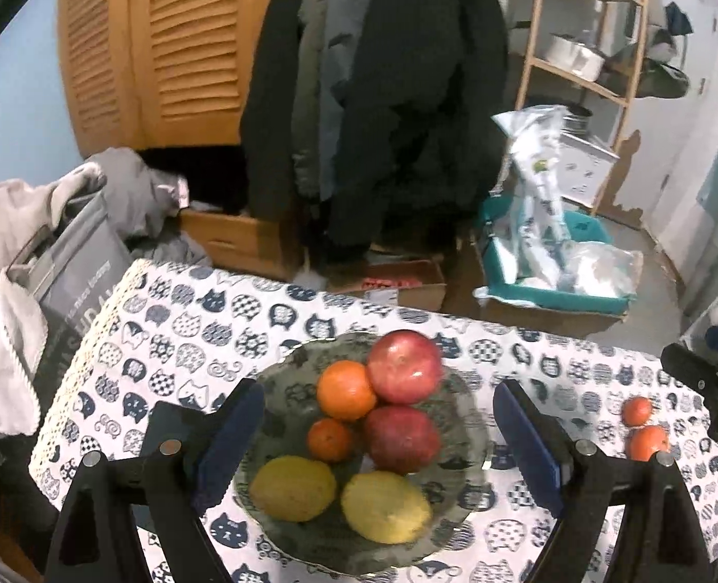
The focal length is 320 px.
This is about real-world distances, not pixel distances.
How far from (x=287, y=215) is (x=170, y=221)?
437 mm

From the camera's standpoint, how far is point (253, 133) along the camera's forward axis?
0.500 metres

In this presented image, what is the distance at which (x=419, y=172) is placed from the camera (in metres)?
0.571

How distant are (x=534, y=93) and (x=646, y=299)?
1.040 m

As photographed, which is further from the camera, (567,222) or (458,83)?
(567,222)

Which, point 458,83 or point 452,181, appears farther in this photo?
point 452,181

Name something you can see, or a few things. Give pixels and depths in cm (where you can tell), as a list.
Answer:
- small mandarin [330,439]: 27.3 cm
- cat-print tablecloth [200,318]: 38.5 cm
- green glass bowl [287,383]

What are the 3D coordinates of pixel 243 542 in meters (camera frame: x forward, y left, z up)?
(0.220, 0.118, -0.244)

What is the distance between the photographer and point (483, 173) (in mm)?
515

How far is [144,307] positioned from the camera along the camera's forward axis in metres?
0.381

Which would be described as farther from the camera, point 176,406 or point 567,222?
point 567,222

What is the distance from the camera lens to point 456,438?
0.296 m

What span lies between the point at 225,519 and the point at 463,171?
62.5cm

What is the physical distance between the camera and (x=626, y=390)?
0.326 metres

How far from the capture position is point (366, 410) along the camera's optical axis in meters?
0.294

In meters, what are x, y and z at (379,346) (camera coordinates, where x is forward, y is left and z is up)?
(0.290, -0.019, -0.051)

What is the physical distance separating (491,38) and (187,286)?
63.2 centimetres

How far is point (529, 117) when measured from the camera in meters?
0.392
